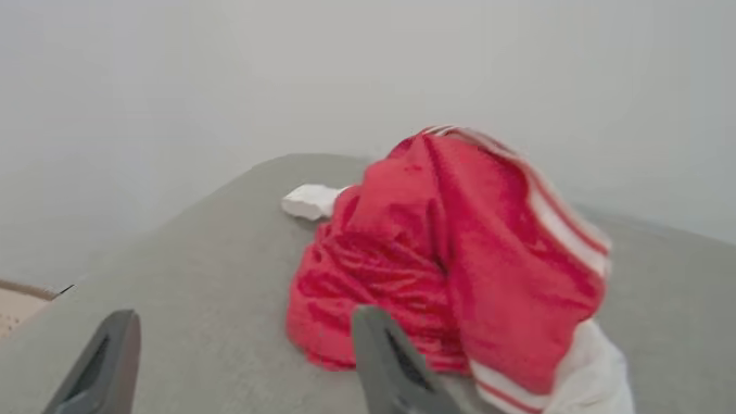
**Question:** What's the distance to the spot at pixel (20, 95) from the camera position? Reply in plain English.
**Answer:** The estimated depth of the spot at pixel (20, 95) from the camera is 26 in.

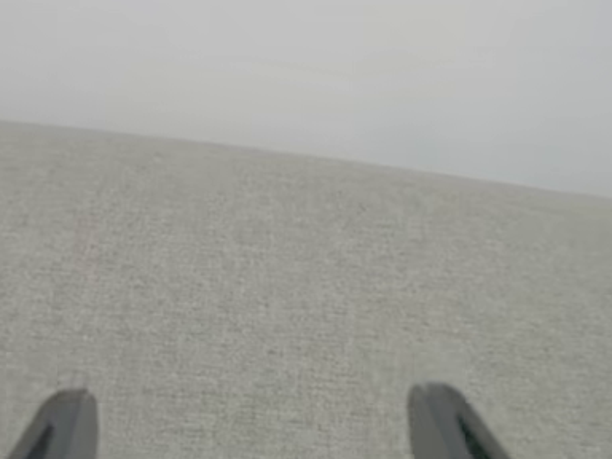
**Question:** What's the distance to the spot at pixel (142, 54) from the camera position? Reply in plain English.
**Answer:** The estimated depth of the spot at pixel (142, 54) from the camera is 23 in.

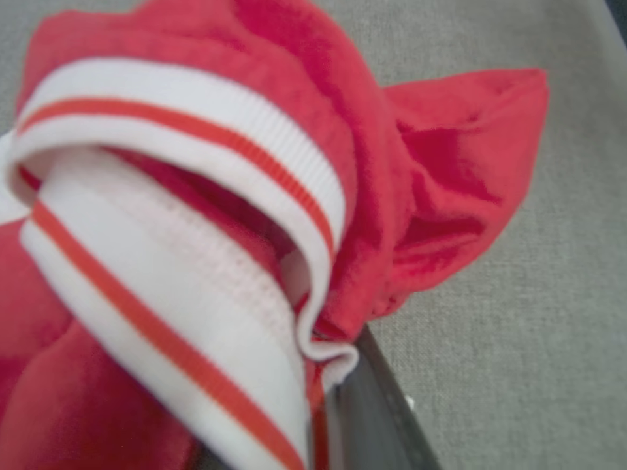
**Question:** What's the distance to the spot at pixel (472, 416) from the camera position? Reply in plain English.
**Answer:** The estimated depth of the spot at pixel (472, 416) from the camera is 4 in.

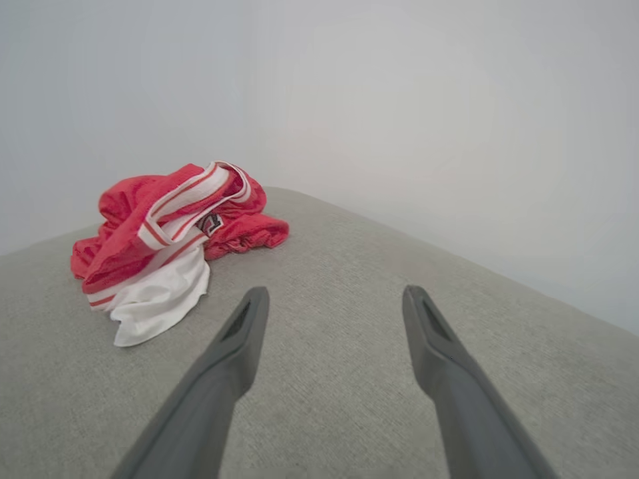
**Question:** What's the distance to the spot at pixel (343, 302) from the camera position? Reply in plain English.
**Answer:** The estimated depth of the spot at pixel (343, 302) from the camera is 12 in.

